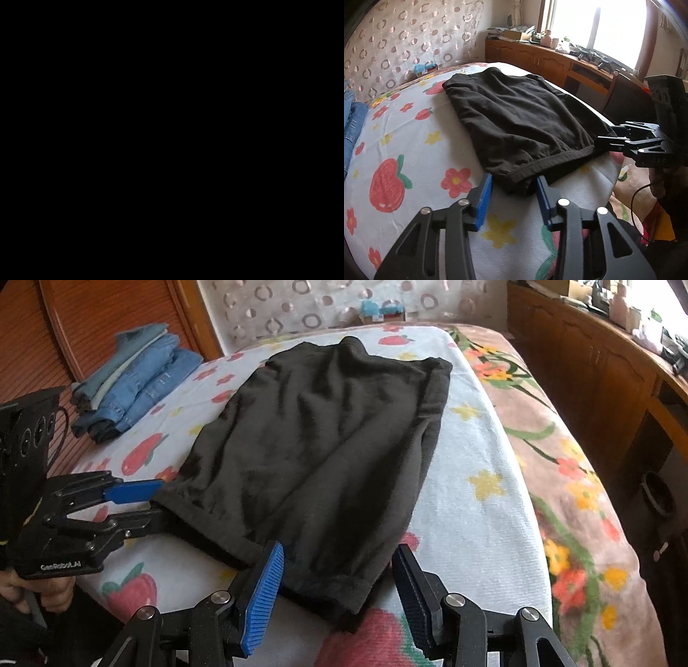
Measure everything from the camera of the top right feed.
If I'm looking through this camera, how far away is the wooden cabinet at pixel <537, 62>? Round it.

around 49 in

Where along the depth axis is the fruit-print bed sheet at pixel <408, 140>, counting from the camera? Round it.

around 6 in

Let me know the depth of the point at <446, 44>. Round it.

around 50 in

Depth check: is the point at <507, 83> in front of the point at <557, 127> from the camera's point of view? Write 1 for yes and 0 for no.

0

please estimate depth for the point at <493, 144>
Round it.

around 5 in

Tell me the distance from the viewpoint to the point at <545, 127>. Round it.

around 7 in

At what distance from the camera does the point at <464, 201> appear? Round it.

around 3 in

